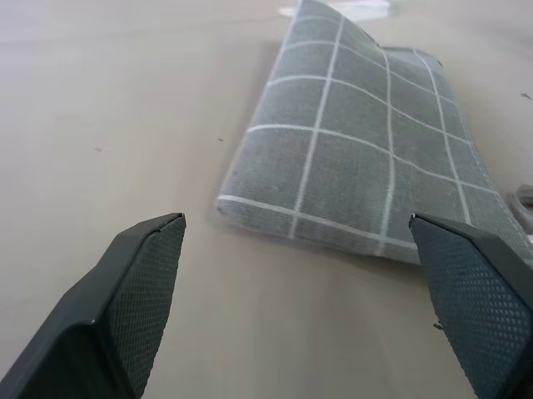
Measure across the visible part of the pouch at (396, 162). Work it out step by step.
True size ≈ 12.7 cm
Edge pixels: (258, 105), (509, 209)
Apparent size = √((509 - 258)² + (209 - 105)²) = 272 px
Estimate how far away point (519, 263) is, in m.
0.068
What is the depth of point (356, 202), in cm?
12.8
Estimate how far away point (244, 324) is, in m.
0.102
